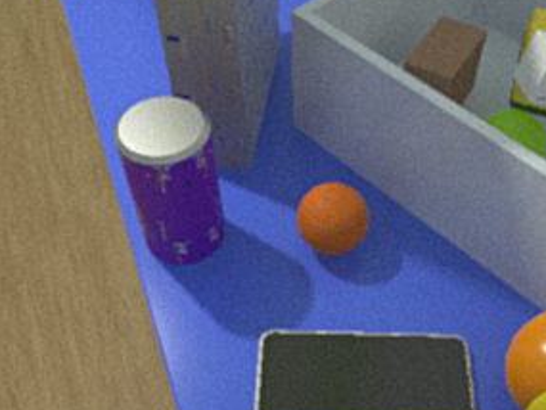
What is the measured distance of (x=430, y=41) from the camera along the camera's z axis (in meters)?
0.622

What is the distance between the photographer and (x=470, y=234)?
538 mm

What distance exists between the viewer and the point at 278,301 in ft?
1.742

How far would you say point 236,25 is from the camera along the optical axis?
511 mm

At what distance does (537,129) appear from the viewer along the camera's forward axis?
56.1 centimetres

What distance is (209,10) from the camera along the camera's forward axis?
505 mm

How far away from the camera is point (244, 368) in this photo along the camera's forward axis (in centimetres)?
49.4

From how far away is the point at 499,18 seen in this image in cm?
72.7
